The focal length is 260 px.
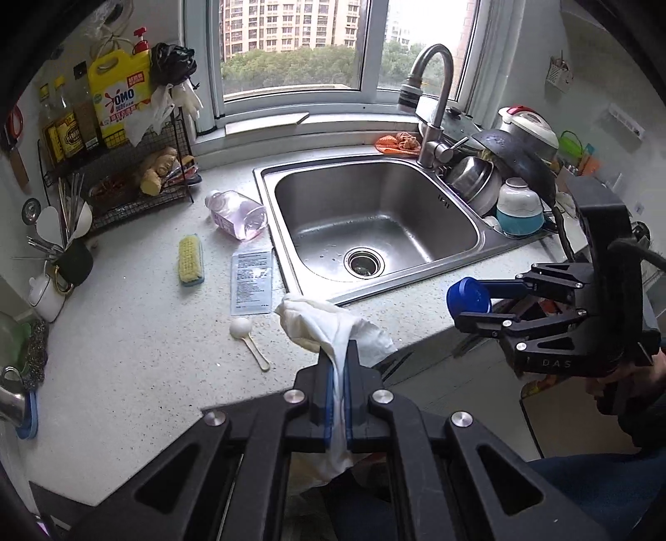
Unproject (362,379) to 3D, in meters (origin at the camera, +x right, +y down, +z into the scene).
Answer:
(0.010, 0.038, 0.090)

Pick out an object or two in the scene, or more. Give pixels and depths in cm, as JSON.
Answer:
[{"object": "white plastic spoon", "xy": [249, 339], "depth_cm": 29.9}, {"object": "crumpled white plastic glove", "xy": [328, 328], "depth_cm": 11.8}, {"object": "stainless steel sink", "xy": [374, 224], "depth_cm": 72.6}, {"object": "speckled white countertop", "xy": [137, 341], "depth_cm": 27.3}, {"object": "flat printed sachet", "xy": [252, 283], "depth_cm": 34.1}]

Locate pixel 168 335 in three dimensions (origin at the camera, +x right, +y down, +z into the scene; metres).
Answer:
(-0.231, 0.079, 0.287)

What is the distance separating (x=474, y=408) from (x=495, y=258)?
896mm

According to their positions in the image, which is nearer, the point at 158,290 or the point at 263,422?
the point at 263,422

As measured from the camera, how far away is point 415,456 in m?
0.049

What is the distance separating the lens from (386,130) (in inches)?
25.54

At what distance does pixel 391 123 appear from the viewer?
63.6cm

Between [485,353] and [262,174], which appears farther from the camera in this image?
[485,353]

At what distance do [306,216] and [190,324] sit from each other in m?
0.440

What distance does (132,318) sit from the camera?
0.292 metres

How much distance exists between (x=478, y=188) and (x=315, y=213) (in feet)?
1.401

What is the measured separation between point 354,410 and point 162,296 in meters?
0.368

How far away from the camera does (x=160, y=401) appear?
23.2 cm

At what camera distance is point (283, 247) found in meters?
0.391

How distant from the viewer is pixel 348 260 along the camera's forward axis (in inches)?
25.53

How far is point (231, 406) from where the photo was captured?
251 millimetres

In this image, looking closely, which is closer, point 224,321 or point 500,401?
point 224,321
